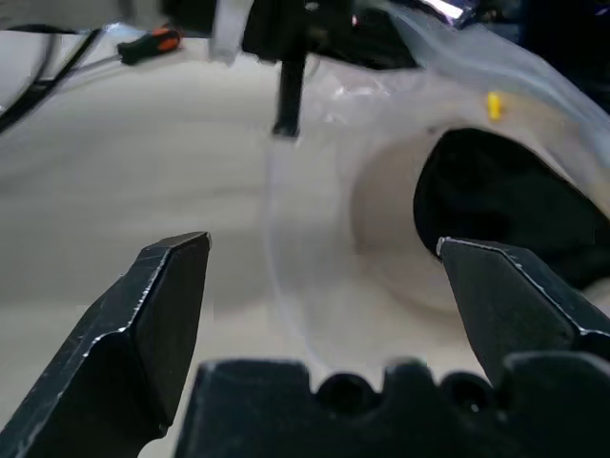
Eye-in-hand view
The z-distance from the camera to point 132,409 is six centimetres.
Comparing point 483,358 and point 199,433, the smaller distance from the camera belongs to point 199,433.
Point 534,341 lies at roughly seven centimetres from the camera.
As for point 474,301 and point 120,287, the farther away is point 474,301.
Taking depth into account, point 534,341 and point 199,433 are six centimetres apart.
